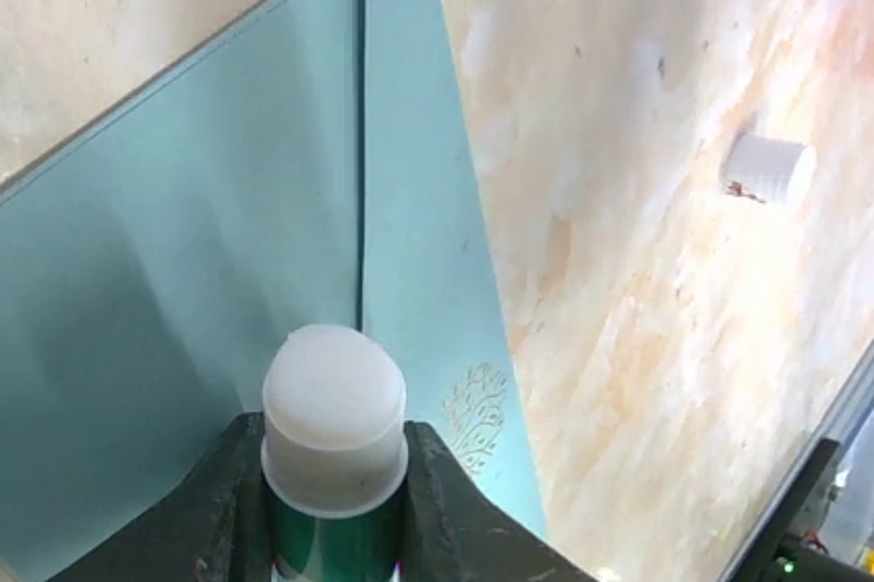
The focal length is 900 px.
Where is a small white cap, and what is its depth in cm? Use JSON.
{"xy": [769, 164], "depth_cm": 27.8}
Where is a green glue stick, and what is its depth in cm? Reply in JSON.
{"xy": [334, 562], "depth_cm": 12.2}
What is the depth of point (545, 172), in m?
0.200
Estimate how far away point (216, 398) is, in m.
0.145
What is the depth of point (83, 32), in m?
0.109
